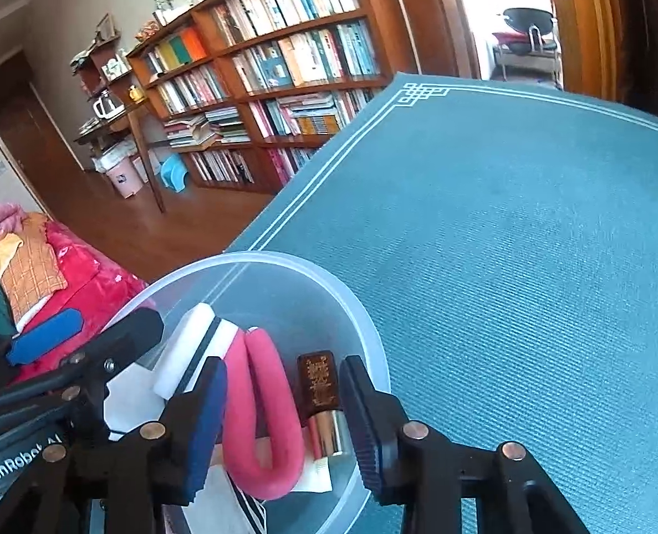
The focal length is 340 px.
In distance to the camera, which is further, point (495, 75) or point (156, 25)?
point (495, 75)

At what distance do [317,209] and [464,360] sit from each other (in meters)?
0.182

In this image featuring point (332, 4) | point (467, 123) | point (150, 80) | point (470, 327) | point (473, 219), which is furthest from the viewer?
point (150, 80)

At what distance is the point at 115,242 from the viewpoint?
6.597 feet

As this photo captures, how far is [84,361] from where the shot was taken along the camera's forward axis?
97 mm

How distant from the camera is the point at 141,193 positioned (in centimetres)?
250.2

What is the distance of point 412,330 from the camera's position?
0.189m

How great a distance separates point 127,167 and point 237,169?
4.381ft

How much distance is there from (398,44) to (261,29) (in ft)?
1.833

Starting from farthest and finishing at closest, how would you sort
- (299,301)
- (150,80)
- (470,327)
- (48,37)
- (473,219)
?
(48,37)
(150,80)
(473,219)
(299,301)
(470,327)

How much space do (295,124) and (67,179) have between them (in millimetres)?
4070

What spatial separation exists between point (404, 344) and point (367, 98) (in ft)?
3.810

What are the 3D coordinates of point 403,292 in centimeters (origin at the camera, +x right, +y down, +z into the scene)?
(4.7, 1.6, 20.9)

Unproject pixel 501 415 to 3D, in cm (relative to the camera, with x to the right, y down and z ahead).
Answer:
(8.7, 7.0, 14.0)

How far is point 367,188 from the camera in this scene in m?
0.294

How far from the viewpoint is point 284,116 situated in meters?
1.400

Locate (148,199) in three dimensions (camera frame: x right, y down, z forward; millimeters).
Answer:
(-1370, -536, 2315)

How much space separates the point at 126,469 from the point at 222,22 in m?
1.605

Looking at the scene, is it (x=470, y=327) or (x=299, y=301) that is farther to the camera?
(x=299, y=301)

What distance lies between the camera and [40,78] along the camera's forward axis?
111.16 inches

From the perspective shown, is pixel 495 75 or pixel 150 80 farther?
pixel 495 75

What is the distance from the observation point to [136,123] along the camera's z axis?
174.3cm

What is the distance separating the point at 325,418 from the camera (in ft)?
0.473
